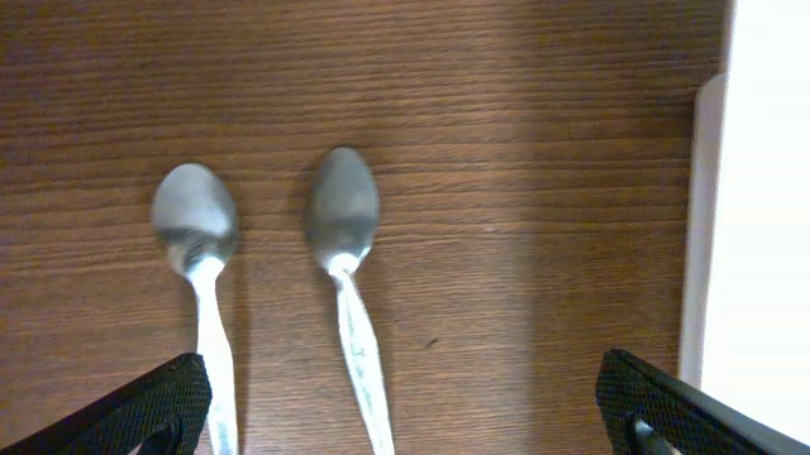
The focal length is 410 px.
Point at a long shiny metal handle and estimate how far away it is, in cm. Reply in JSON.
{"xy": [358, 340], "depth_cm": 15.3}
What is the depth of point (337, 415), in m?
0.17
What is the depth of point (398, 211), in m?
0.15
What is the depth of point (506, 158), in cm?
15.3
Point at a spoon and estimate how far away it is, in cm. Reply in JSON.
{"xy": [193, 204], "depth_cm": 14.4}
